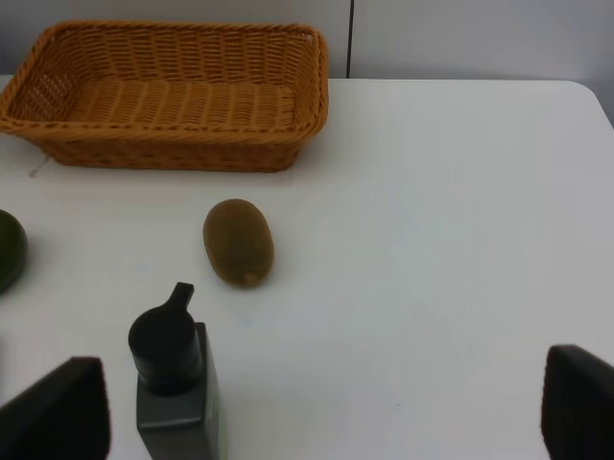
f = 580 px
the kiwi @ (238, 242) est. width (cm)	5.3
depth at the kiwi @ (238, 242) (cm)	44.4
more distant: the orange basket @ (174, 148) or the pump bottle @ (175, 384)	orange basket
